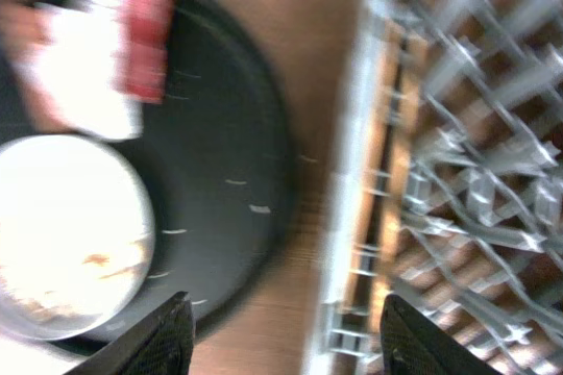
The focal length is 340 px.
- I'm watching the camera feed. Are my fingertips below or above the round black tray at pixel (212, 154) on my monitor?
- Below.
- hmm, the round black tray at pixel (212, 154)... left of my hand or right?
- Left.
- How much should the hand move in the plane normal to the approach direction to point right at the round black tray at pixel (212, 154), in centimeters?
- Left by 6.7 centimeters, down by 3.4 centimeters.
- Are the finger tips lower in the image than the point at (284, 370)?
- No.
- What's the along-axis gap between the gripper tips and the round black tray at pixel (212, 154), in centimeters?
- Around 22.9 centimeters.
